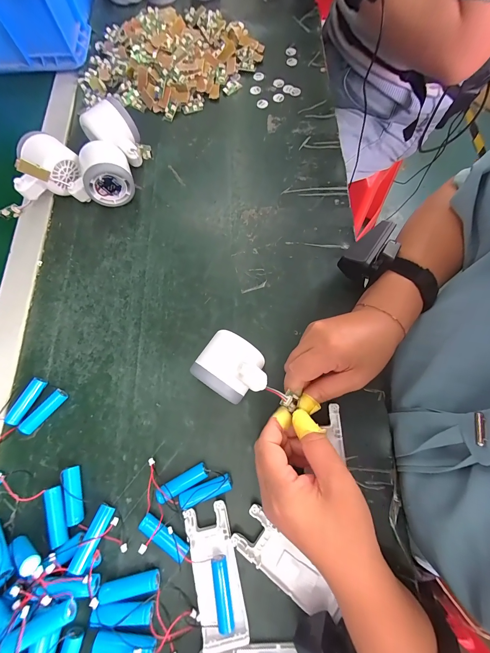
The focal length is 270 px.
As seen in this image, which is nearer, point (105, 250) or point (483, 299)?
point (483, 299)

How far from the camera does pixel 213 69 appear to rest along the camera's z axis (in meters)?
0.426

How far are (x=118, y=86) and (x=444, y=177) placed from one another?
1553mm

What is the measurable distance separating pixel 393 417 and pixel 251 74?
0.544 metres

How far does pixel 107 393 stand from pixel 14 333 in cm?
14.0

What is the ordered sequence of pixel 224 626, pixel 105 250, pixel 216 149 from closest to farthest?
pixel 224 626, pixel 105 250, pixel 216 149

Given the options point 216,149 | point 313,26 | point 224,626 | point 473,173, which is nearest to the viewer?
point 224,626

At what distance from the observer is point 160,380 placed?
301mm

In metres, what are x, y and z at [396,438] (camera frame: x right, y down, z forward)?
(0.148, 0.110, 0.263)

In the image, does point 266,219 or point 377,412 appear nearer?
point 377,412

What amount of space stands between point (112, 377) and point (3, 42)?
1.767ft

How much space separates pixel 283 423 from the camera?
240mm

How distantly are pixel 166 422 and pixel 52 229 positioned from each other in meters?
0.303

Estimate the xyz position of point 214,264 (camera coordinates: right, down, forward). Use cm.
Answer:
(-3.8, -7.8, 33.9)

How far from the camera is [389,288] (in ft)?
0.896

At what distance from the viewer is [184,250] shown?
13.64 inches

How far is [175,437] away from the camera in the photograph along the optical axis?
11.18 inches

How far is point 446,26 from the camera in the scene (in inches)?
14.81

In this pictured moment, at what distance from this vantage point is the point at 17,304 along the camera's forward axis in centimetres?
33.1

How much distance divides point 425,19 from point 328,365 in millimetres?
523

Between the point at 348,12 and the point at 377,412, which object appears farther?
the point at 348,12

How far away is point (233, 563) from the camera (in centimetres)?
24.6

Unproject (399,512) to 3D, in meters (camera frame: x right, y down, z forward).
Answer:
(0.146, 0.176, 0.254)
